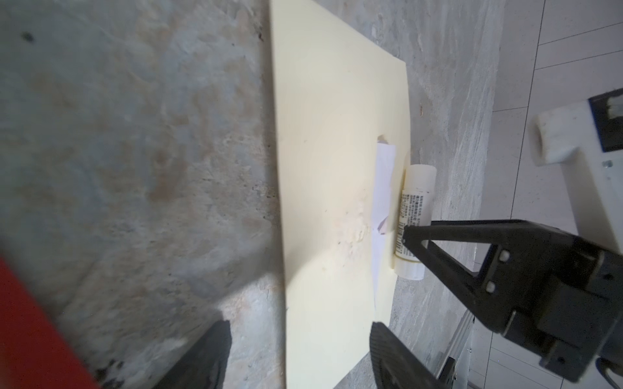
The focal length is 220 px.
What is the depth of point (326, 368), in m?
0.154
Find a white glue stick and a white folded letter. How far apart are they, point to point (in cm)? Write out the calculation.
White glue stick: at (416, 216), depth ≈ 18.7 cm
White folded letter: at (382, 188), depth ≈ 17.1 cm
Gap in the image plane ≈ 4.1 cm
Depth gap = 18.7 − 17.1 = 1.6 cm
Straight-line distance = √(gap in the image plane² + depth gap²) = √(4.1² + 1.6²) = 4.4 cm
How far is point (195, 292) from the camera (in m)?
0.088
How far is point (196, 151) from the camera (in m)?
0.081
